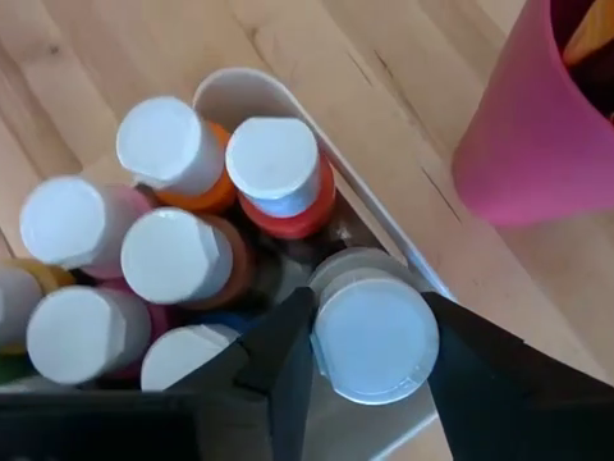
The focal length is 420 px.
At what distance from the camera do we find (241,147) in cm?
12.0

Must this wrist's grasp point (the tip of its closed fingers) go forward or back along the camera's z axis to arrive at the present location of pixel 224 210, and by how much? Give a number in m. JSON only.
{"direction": "forward", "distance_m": 0.033}

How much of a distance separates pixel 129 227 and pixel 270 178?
49 mm

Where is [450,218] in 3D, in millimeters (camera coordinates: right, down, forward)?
(75, -6, 212)

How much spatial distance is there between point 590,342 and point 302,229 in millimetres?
163

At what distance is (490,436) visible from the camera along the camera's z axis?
67mm

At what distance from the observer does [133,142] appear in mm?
126

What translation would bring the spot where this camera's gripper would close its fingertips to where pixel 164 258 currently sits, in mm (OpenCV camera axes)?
(-56, -12, 10)

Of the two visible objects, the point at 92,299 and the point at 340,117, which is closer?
the point at 92,299

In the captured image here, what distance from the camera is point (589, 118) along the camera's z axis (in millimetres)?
88

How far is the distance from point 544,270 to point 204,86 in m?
0.180

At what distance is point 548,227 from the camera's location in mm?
206

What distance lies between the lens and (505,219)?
0.197 meters

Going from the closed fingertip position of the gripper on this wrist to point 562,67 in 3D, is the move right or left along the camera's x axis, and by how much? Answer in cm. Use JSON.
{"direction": "right", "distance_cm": 4.0}

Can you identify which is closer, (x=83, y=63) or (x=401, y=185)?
(x=401, y=185)

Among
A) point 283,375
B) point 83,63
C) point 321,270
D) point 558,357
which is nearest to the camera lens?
point 283,375

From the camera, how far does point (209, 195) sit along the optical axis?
0.441ft

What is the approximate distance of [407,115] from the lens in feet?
0.732

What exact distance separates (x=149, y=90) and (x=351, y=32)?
120 millimetres

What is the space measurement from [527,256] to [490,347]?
156 millimetres

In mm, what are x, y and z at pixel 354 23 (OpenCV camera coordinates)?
(27, -118, 235)

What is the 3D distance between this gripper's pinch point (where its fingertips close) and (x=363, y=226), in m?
0.049

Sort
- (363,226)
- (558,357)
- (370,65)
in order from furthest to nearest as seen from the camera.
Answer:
1. (370,65)
2. (558,357)
3. (363,226)

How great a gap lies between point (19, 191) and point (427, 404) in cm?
24.4

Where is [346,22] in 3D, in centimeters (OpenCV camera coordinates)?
(2.2, -11.9, 23.5)

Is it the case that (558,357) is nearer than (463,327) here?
No

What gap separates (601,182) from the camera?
0.107 metres
